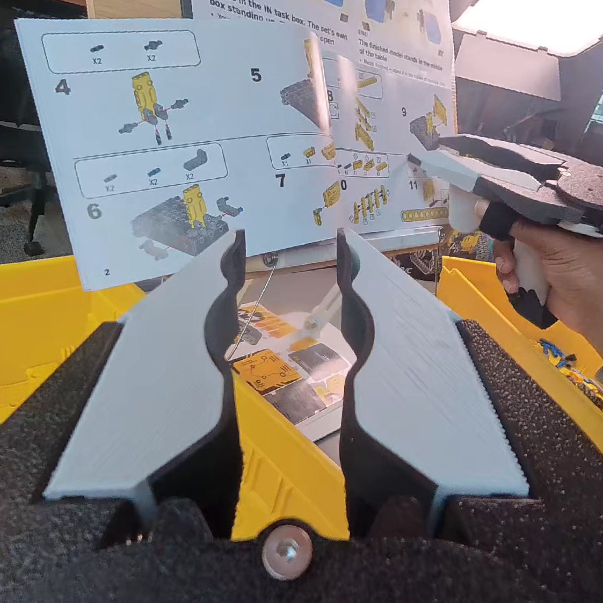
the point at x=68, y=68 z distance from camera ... 18.0 centimeters
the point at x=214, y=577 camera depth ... 5.2 centimeters
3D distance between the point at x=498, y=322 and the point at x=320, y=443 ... 20.3 centimeters
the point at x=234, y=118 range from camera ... 23.0 centimeters
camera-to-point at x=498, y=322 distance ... 41.3 centimeters
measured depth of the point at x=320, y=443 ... 36.4 centimeters
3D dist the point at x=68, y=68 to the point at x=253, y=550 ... 20.4 centimeters
